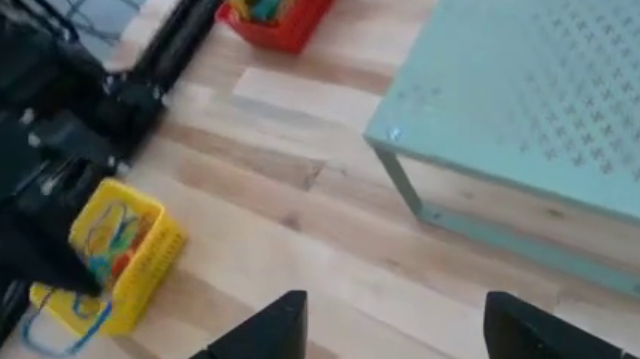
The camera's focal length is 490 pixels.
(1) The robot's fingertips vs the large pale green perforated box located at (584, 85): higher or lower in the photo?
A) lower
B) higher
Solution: A
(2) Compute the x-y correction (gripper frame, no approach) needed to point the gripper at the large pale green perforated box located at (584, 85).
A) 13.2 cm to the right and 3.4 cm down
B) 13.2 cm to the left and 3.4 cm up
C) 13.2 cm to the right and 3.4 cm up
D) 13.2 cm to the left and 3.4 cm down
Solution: C
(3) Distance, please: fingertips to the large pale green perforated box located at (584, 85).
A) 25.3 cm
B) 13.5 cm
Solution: A
